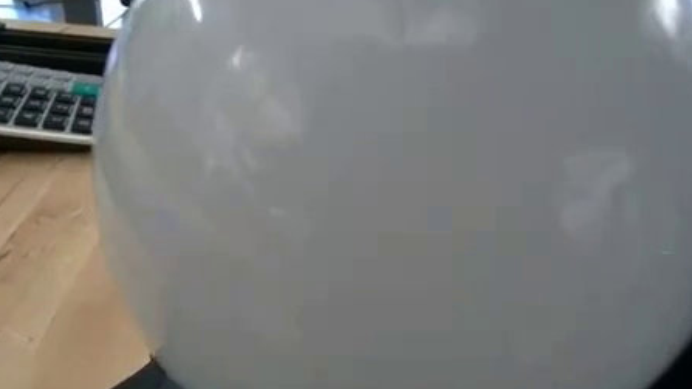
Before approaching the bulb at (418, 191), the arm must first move zero centimetres right and four centimetres up.
